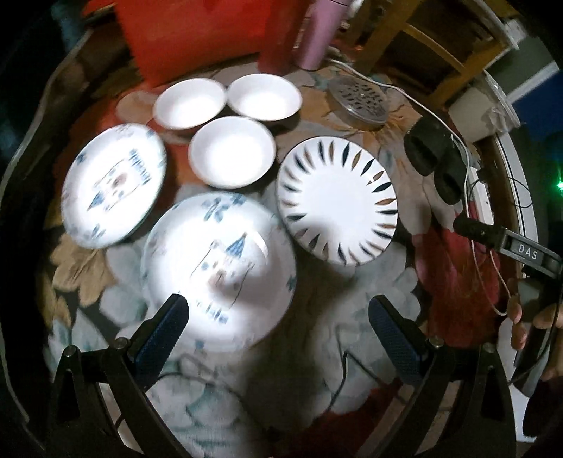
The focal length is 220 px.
How much distance separates the camera from pixel (x=423, y=160)? Measure in centimetres. Format: JSON
Answer:
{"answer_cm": 39.2}
distance from camera to pixel (x=374, y=239)? Measure in centimetres. Format: JSON
Answer:
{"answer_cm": 31.1}
Compute the depth of pixel (x=298, y=415) in camera coordinates. Measure in centimetres. Format: JSON
Answer:
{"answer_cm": 24.7}
How far is pixel (x=183, y=370) from me, looking through this camera? Measure in centimetres. Format: JSON
Answer:
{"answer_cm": 22.9}
Estimate the real-world distance between pixel (x=183, y=370) and pixel (x=258, y=159). Measure in centimetres. Format: JSON
Answer:
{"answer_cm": 30.5}
